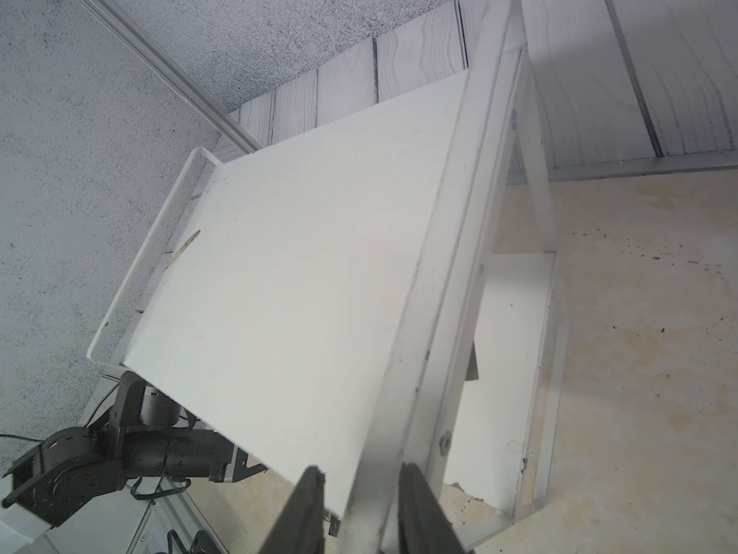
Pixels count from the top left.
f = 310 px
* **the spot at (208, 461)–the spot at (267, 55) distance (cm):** 56.9
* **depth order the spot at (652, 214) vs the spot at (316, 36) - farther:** spot at (316, 36)
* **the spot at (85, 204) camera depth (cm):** 54.9
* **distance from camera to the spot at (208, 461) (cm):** 36.2
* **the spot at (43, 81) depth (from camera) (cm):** 50.3
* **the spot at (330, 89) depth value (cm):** 53.6
